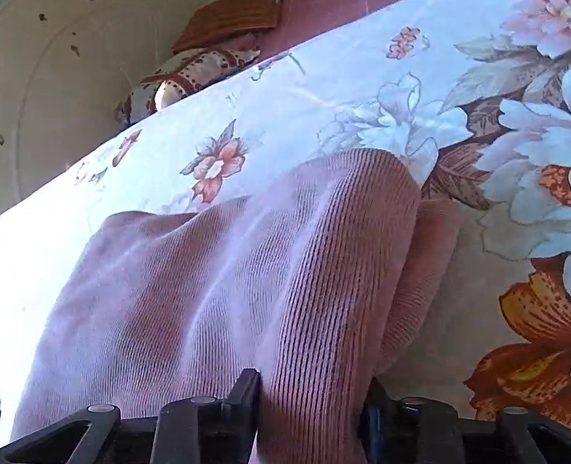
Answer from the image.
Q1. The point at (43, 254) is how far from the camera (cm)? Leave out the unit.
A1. 47.9

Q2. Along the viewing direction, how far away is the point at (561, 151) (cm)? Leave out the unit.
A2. 18.5

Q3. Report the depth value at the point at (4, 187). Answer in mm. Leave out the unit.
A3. 990

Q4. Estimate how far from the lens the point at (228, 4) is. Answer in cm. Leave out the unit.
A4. 156.6

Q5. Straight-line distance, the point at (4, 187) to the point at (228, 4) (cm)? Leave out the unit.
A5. 104.7

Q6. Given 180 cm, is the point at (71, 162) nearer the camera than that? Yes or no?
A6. Yes

